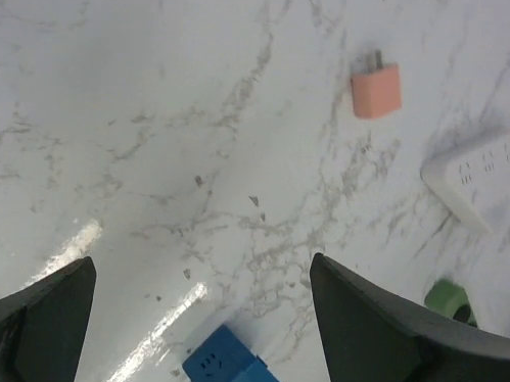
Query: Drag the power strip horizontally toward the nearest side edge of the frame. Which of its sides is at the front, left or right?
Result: right
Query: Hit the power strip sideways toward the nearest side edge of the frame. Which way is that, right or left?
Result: right
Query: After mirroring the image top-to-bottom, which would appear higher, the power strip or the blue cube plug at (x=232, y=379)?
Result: the blue cube plug
